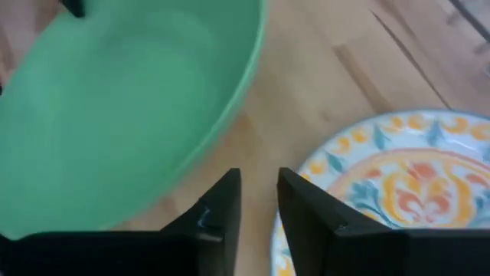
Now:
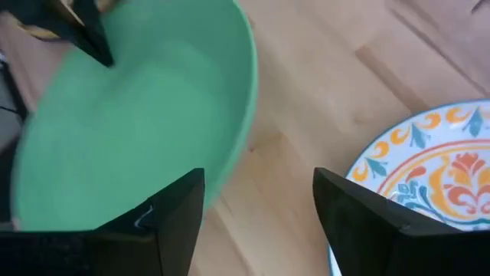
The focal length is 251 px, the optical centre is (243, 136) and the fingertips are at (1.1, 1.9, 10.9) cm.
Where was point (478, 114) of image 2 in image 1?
[438, 125]
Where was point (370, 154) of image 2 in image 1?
[330, 148]
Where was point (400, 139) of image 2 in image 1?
[361, 138]
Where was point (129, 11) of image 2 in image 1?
out of view
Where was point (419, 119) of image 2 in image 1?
[382, 120]
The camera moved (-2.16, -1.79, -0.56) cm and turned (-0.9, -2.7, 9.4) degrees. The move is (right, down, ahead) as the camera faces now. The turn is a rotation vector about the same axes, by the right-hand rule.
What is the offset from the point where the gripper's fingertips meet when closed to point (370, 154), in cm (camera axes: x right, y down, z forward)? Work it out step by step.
Same point in image 1: (330, 148)
Lens distortion: small
Without the rotation = (330, 148) rotated by (0.9, 2.7, -9.4) degrees = (344, 129)
Shift in x = 344 − 370 = -26 px
Pixels from centre = 344 − 243 = 101 px
Depth = (focal length × move right − pixels from centre × move ahead) ÷ shift = (251 × (-2.16) − 101 × (-0.56)) ÷ (-26) = (-542.16 − (-56.56)) ÷ (-26) = -485.6 ÷ (-26) = 18.7 cm
Right of the camera = (x − centre x) × depth ÷ focal length = (370 − 243) × 18.7 ÷ 251 = 9.5 cm
Down from the camera = (y − centre y) × depth ÷ focal length = (154 − 136) × 18.7 ÷ 251 = 1.3 cm
From the fingertips = (right, down, depth) − fingertips = (9.5, 1.3, 18.7) − (1.1, 1.9, 10.9) = (8.4, -0.6, 7.8) cm
Is that point where the fingertips would close? no
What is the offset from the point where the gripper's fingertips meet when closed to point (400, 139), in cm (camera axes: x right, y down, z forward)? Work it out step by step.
Same point in image 1: (361, 138)
Lens distortion: small
Without the rotation = (361, 138) rotated by (0.9, 2.7, -9.4) degrees = (374, 113)
Shift in x = 374 − 400 = -26 px
Pixels from centre = 374 − 243 = 131 px
Depth = (focal length × move right − pixels from centre × move ahead) ÷ shift = (251 × (-2.16) − 131 × (-0.56)) ÷ (-26) = (-542.16 − (-73.36)) ÷ (-26) = -468.8 ÷ (-26) = 18.0 cm
Right of the camera = (x − centre x) × depth ÷ focal length = (400 − 243) × 18.0 ÷ 251 = 11.3 cm
Down from the camera = (y − centre y) × depth ÷ focal length = (139 − 136) × 18.0 ÷ 251 = 0.2 cm
From the fingertips = (right, down, depth) − fingertips = (11.3, 0.2, 18.0) − (1.1, 1.9, 10.9) = (10.2, -1.7, 7.1) cm
Is that point where the fingertips would close? no
